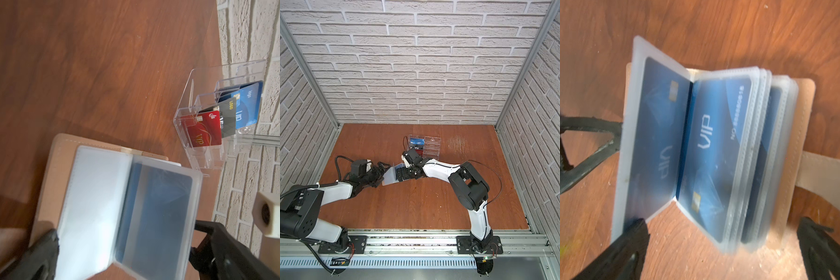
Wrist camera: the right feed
Measured from the fingertips, the credit cards at (720, 132) is five centimetres away.
Before approaching the frosted sleeve at (628, 111), the arm must first move four centimetres to the left and six centimetres up.
The depth of the frosted sleeve at (628, 111) is seven centimetres.
